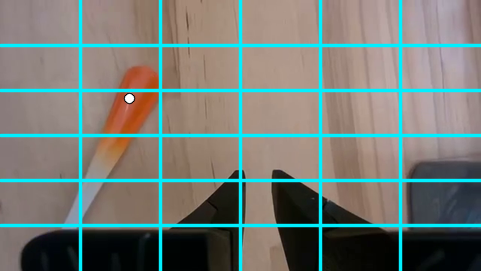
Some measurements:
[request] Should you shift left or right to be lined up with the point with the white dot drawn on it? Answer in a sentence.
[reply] To bring the tool in line with the point with the white dot drawn on it, nudge it left.
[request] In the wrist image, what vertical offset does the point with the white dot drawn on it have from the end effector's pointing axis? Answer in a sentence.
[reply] In tool coordinates, the vertical delta from the gripper's pointing axis to the point with the white dot drawn on it is 3.0 cm up.
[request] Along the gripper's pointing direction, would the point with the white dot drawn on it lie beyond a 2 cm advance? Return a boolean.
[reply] true
